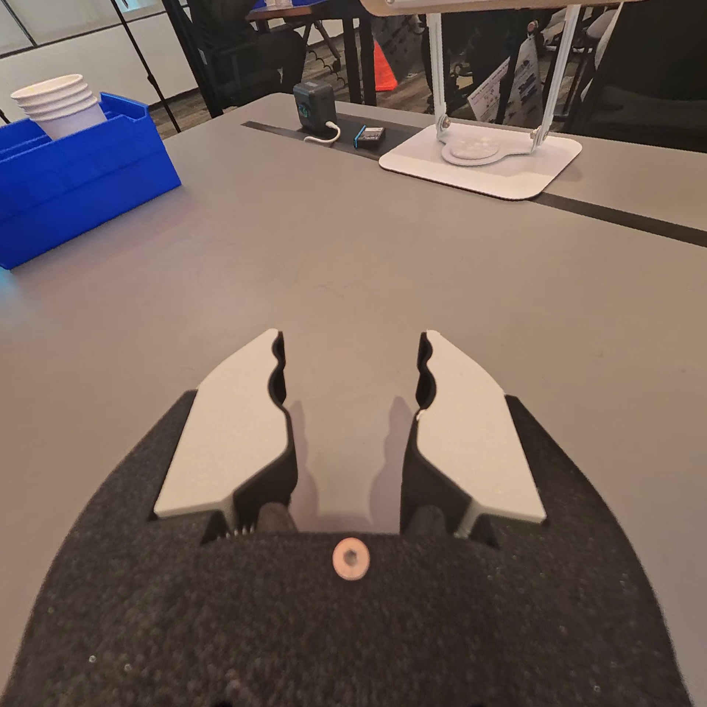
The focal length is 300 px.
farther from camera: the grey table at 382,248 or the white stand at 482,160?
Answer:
white stand
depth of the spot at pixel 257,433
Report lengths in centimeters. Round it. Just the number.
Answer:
8
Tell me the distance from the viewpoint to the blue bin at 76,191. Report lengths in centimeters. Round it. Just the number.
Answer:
40
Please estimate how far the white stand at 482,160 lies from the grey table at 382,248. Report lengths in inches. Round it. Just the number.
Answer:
8
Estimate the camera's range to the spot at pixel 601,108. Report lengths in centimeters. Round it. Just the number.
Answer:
86
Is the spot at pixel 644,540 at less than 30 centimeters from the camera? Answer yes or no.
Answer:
Yes.
